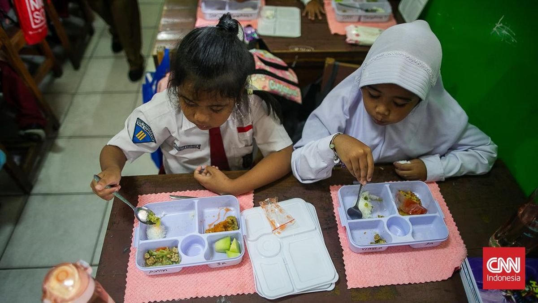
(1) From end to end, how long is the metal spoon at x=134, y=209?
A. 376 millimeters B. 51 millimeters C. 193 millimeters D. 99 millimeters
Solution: C. 193 millimeters
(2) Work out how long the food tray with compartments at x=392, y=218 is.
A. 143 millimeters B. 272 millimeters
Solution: B. 272 millimeters
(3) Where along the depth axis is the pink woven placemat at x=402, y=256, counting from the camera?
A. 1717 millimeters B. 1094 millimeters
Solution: B. 1094 millimeters
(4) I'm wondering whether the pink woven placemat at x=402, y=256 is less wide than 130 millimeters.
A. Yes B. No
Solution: B. No
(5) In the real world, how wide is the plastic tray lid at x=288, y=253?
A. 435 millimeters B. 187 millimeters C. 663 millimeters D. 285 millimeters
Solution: B. 187 millimeters
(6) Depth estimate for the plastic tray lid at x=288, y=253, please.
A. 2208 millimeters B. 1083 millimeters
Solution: B. 1083 millimeters
